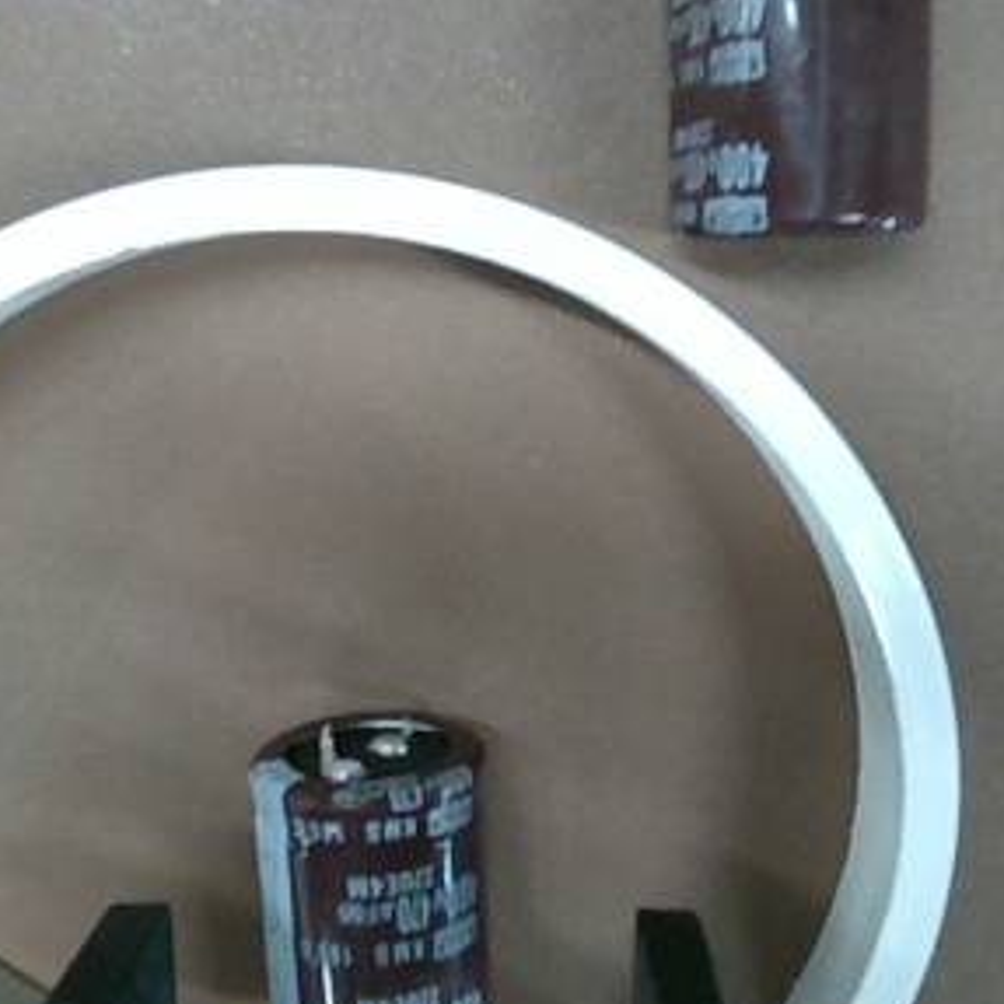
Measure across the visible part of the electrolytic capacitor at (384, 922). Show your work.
True size: about 2.7 cm
Edges: (266, 928), (483, 918)
Apparent size = sqrt((483 - 266)^2 + (928 - 918)^2) = 217 px
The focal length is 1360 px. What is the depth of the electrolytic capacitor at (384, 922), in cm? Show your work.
Depth = focal length * true size / apparent size = 1360 * 2.7 / 217 = 16.9 cm
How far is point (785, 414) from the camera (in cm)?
15.7
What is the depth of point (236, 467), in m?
0.182
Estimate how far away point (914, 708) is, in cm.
16.3
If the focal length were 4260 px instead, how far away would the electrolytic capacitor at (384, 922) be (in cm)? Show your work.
Depth = focal length * true size / apparent size = 4260 * 2.7 / 217 = 53.0 cm
